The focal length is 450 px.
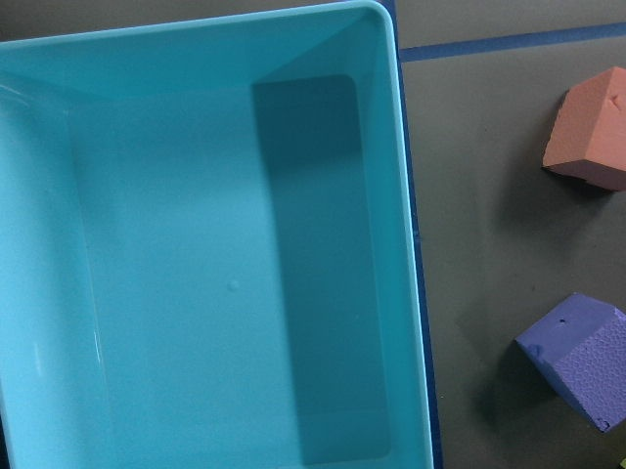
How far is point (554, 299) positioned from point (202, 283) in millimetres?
277

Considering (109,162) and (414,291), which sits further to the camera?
(109,162)

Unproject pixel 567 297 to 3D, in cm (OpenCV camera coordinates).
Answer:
(20.1, 4.8, 35.7)

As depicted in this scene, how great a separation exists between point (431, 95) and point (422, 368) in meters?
0.205

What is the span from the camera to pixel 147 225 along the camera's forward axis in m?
0.353

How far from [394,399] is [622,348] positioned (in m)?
0.158

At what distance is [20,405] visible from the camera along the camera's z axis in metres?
0.280

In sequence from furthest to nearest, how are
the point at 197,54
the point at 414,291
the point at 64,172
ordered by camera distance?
the point at 64,172, the point at 197,54, the point at 414,291

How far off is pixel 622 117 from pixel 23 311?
40.3 cm

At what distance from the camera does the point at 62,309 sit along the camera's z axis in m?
0.325

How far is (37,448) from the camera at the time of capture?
28.9cm

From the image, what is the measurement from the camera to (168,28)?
23.8cm

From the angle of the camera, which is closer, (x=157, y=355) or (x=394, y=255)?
(x=394, y=255)

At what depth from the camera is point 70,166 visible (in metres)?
0.345

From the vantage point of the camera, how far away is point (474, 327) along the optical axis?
36.0 centimetres

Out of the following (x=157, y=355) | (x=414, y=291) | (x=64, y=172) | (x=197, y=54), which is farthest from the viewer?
(x=157, y=355)

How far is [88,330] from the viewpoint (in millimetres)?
352

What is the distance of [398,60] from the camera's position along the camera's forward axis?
34.3cm

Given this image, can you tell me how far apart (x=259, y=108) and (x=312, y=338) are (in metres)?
0.183

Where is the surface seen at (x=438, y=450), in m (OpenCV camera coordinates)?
(0.102, 0.175, 0.369)

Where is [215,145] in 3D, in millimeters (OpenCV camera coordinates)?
(-74, -70, 347)

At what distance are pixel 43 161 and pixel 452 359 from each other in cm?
33.8
